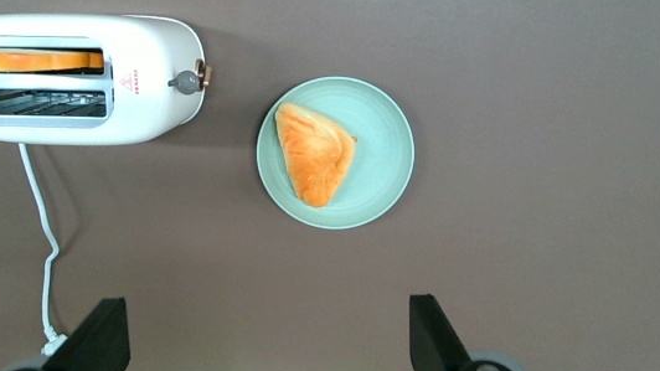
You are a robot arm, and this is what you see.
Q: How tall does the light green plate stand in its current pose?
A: 1.6 cm
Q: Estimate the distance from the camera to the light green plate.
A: 62.9 cm
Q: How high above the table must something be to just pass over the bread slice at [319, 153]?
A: 4.9 cm
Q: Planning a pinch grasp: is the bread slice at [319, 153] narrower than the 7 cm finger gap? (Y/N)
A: N
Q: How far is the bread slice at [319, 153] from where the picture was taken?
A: 58.7 cm
